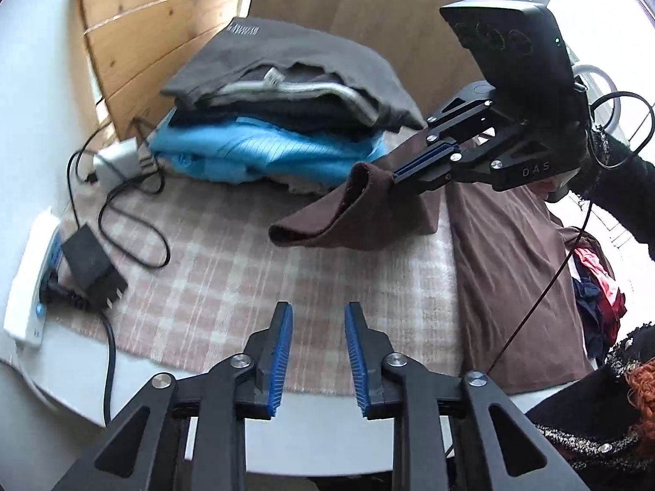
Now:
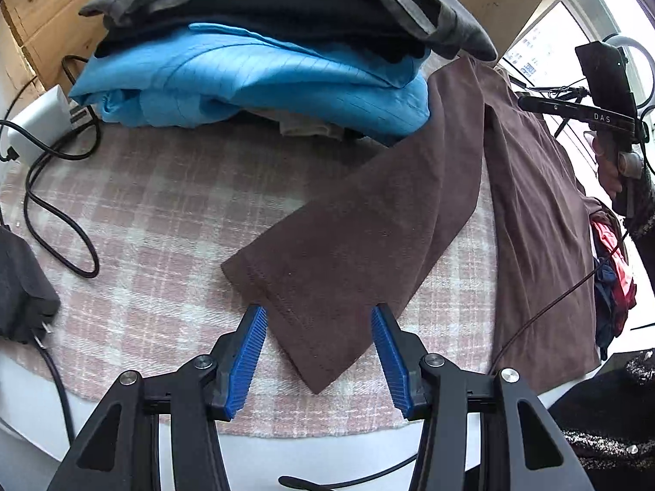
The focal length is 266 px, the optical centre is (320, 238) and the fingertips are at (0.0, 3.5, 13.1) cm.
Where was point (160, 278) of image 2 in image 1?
[209, 274]
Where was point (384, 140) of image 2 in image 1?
[353, 192]
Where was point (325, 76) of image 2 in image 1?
[315, 154]
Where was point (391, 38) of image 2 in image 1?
[351, 126]
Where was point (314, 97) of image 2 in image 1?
[311, 168]
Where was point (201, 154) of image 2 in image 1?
[238, 200]
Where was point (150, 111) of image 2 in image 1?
[210, 170]
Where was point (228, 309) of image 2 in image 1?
[254, 295]
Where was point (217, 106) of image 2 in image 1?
[252, 171]
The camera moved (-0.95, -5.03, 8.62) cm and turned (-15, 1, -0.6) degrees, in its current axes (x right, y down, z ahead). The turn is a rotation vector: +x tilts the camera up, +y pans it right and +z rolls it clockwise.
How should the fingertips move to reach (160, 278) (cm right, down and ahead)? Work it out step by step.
Same point in image 1: (209, 274)
Lens distortion: large, but it mostly cancels out here
With the camera's turn undone = (209, 274) rotated by (15, -1, 0.6) degrees = (204, 203)
Shift in y = 203 - 278 = -75 px
Pixels from centre = 203 - 238 = -35 px
Depth = (focal length * move down - pixels from centre * move ahead) / shift = (266 * (-5.03) - (-35) * 8.62) / (-75) = (-1337.98 - (-301.7)) / (-75) = -1036.28 / (-75) = 13.8 cm
Right of the camera: about -9.6 cm
Down from the camera: about 2.4 cm
From the fingertips = (right, down, depth) - fingertips = (-9.6, 2.4, 13.8) - (0.0, 3.5, 13.1) = (-9.6, -1.1, 0.7) cm
If I closed now, would that point be between the fingertips? no
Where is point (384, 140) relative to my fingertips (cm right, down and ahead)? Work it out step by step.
Same point in image 1: (353, 192)
Lens distortion: too large to triangulate
Depth by eye: about 17.0 cm
Right of the camera: about 4.4 cm
Down from the camera: about -6.8 cm
From the fingertips = (right, down, depth) - fingertips = (4.4, -6.8, 17.0) - (0.0, 3.5, 13.1) = (4.4, -10.3, 3.9) cm
If I closed now, would that point be between the fingertips? no
